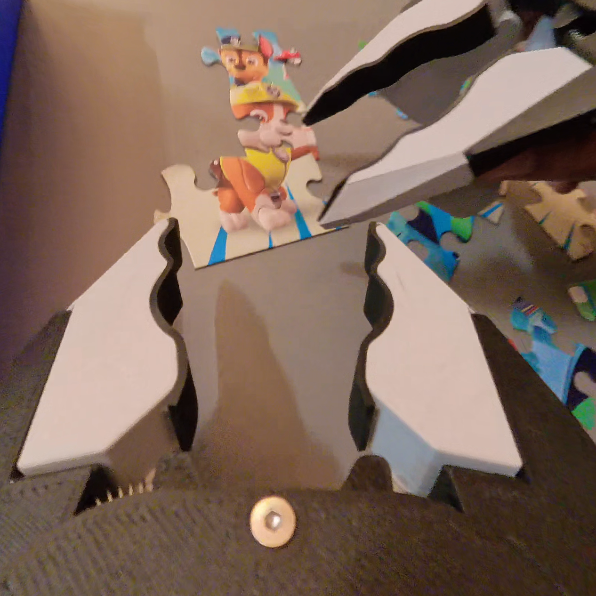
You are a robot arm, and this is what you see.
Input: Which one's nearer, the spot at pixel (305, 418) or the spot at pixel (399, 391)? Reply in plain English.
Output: The nearer one is the spot at pixel (399, 391).
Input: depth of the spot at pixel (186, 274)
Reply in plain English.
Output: The depth is 17.7 cm.
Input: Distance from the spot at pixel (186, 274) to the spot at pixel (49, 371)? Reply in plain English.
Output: roughly 10.5 cm
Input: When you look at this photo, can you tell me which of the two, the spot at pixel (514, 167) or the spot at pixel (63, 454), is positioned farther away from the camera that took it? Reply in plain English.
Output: That's the spot at pixel (514, 167).
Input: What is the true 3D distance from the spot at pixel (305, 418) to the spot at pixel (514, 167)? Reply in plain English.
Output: ~13.0 cm
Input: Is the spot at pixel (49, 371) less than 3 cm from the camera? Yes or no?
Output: no
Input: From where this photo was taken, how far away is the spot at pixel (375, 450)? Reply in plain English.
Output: Estimated at 7.9 cm.
